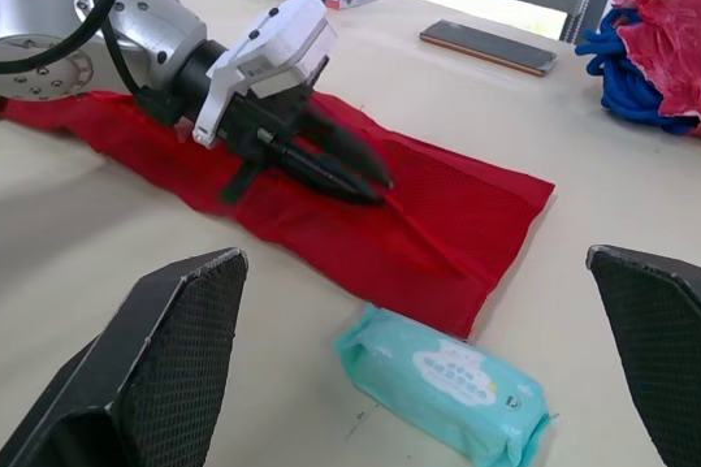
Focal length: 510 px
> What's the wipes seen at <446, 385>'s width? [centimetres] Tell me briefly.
4.5 cm or so.
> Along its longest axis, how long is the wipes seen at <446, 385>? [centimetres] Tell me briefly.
About 9.8 cm, I think.
